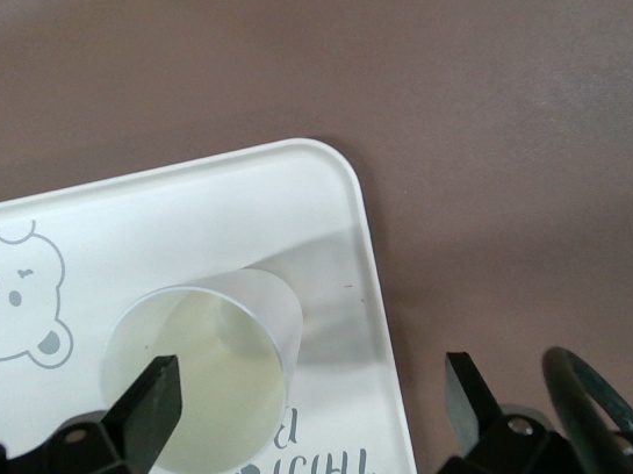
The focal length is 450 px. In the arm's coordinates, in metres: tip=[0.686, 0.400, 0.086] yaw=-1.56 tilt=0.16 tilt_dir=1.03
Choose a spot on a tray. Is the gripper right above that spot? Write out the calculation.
Tray: pixel (69, 256)
Where the gripper would land: (342, 300)
Offset right in the image ≈ -0.164 m
Offset up in the image ≈ 0.023 m
Image right, in the arm's axes = (cos(yaw), sin(yaw)) = (cos(-1.56), sin(-1.56)) = (0.011, -1.000)
Image up, in the arm's axes = (-sin(yaw), cos(yaw)) = (1.000, 0.011)
Move = offset right × image right + offset up × image up = -0.164 × (0.011, -1.000) + 0.023 × (1.000, 0.011) = (0.021, 0.164) m
Target = tip + move = (0.686, 0.400) + (0.021, 0.164) = (0.707, 0.564) m
Distance to move = √(0.021² + 0.164²) = 0.165 m
Lined up (within 0.02 m)? 0.165 ≥ 0.02, so no
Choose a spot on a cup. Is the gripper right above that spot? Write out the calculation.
Cup: pixel (231, 325)
Where the gripper would land: (342, 300)
Offset right in the image ≈ -0.062 m
Offset up in the image ≈ -0.015 m
Image right, in the arm's axes = (cos(yaw), sin(yaw)) = (cos(-1.56), sin(-1.56)) = (0.011, -1.000)
Image up, in the arm's axes = (-sin(yaw), cos(yaw)) = (1.000, 0.011)
Move = offset right × image right + offset up × image up = -0.062 × (0.011, -1.000) + (-0.015) × (1.000, 0.011) = (-0.016, 0.062) m
Target = tip + move = (0.686, 0.400) + (-0.016, 0.062) = (0.670, 0.462) m
Distance to move = √((-0.016)² + 0.062²) = 0.064 m
Lined up (within 0.02 m)? 0.064 ≥ 0.02, so no
